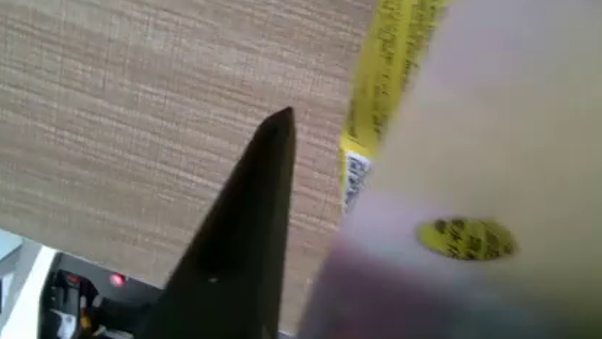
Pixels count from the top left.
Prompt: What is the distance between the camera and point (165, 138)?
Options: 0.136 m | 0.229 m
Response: 0.229 m

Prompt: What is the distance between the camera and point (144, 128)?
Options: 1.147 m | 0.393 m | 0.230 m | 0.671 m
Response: 0.230 m

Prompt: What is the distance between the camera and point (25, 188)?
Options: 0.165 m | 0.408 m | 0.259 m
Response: 0.259 m

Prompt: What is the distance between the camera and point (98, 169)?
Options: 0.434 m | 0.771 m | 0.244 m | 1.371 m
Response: 0.244 m

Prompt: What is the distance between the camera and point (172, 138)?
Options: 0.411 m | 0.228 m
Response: 0.228 m

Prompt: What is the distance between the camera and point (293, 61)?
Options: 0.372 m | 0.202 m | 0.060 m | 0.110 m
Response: 0.202 m

